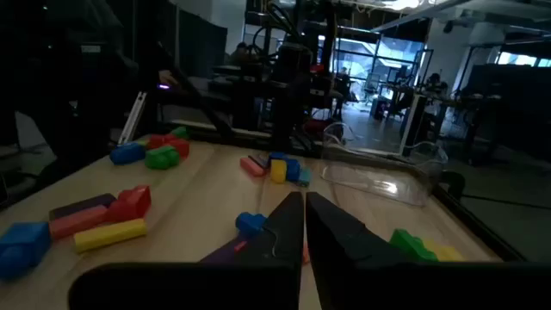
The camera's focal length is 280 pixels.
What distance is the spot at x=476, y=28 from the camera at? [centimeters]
487.6
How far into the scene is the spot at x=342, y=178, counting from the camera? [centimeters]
65.0
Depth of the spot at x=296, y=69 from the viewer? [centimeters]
57.5
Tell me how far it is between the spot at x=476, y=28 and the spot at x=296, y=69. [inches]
231.9
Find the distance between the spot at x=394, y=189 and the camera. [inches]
24.9
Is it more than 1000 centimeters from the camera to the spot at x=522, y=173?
No.
